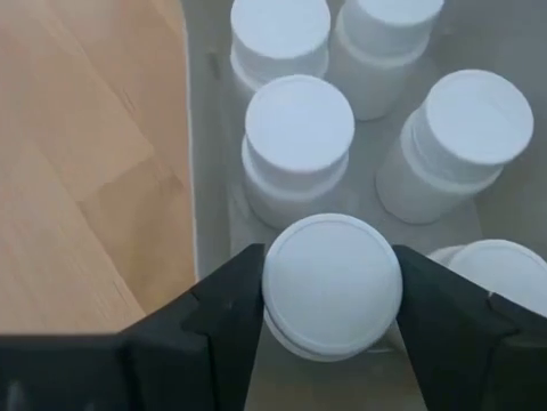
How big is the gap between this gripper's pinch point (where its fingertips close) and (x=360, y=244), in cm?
1.5

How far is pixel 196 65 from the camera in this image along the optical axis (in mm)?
153

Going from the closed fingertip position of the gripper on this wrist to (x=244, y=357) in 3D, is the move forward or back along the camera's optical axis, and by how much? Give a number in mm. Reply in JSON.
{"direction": "back", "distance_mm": 27}

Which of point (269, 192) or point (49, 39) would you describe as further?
point (49, 39)

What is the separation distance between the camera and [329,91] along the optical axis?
0.412 ft

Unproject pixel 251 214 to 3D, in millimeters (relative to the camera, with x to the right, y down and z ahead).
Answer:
(-11, 4, 185)

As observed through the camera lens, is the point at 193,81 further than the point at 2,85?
No

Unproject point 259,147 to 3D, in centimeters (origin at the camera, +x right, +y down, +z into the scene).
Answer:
(-0.5, -1.9, 12.3)

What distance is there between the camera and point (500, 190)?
6.37 inches

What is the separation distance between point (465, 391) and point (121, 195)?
174 millimetres

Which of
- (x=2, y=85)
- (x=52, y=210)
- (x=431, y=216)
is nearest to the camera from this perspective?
(x=431, y=216)

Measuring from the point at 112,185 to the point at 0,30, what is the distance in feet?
0.409

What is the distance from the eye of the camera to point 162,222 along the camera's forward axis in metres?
0.188

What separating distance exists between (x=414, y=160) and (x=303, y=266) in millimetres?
75

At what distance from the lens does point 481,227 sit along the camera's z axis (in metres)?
0.178

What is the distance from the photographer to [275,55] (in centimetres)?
13.5

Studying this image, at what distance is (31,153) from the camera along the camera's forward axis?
200mm

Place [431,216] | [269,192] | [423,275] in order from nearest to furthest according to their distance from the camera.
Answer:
[423,275] → [269,192] → [431,216]

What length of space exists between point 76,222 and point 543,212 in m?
0.209

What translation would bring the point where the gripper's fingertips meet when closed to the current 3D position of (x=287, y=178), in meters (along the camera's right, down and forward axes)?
(-0.011, -0.028, 0.019)

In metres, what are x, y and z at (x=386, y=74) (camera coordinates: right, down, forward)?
(0.052, -0.060, 0.166)

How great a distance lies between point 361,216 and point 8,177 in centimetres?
18.2

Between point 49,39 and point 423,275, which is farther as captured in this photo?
point 49,39

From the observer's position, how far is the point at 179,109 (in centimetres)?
20.7

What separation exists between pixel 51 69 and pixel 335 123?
18.1 cm

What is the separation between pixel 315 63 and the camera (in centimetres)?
14.3

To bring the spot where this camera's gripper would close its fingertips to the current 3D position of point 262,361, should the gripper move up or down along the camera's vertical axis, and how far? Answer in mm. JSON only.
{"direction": "down", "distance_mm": 52}
